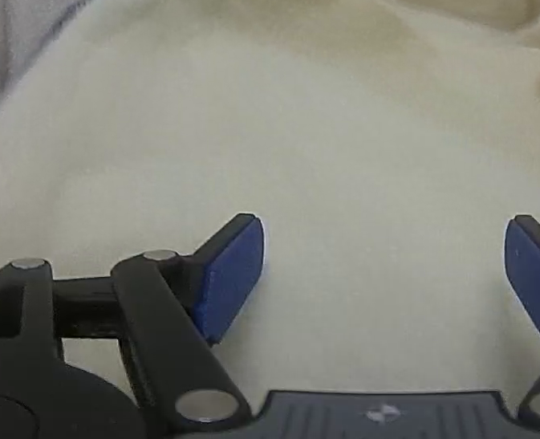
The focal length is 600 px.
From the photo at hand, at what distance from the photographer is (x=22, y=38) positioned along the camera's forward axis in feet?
1.01

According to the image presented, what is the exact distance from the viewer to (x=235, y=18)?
0.31 meters

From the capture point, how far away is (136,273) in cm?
10.5

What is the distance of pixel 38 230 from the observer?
0.667 ft

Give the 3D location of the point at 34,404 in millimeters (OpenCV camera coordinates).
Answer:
(-29, 23, 66)

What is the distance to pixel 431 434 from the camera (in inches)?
2.40

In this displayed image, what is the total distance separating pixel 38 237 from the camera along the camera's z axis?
202 millimetres

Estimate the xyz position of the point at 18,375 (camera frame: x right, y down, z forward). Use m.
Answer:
(-0.033, 0.021, 0.071)

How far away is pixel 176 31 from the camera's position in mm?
293

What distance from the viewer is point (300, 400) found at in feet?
0.22

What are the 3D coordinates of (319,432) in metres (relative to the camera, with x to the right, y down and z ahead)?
(0.005, 0.024, 0.063)

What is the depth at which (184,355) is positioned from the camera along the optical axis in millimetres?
80
